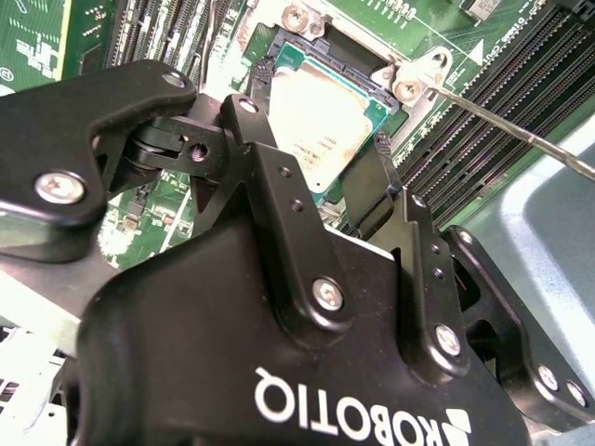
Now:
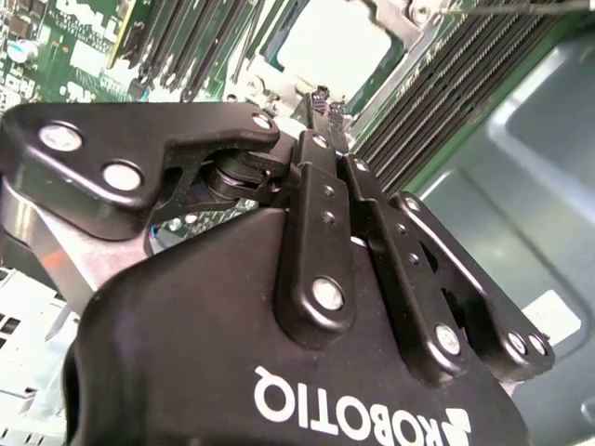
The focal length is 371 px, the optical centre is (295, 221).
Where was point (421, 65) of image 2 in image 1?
[415, 139]
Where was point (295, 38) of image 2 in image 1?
hidden
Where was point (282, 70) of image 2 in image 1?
hidden
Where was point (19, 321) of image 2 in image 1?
[17, 385]
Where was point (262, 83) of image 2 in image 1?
hidden
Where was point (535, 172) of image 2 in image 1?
[546, 291]
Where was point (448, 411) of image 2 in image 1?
on the gripper
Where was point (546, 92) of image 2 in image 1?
[576, 174]
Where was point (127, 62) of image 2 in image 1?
hidden
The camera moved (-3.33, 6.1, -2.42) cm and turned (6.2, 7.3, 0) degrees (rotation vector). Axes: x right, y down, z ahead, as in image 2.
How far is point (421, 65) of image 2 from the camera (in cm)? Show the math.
Same point in image 1: (415, 139)
Lens distortion: small
Without the rotation = (415, 139) rotated by (-6.2, -7.3, 0) degrees = (363, 182)
Disparity in y = 182 - 65 = 117 px
Pixels from centre = 182 - 221 = -39 px
Depth = (focal length · move down - pixels from centre · move ahead) / disparity = (371 · 6.1 - (-39) · (-2.42)) / 117 = (2263.1 - 94.38) / 117 = 2168.72 / 117 = 18.5 cm
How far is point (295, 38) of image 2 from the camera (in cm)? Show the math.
Same point in image 1: hidden, so can't triangulate
Depth by eye ≈ 16.5 cm
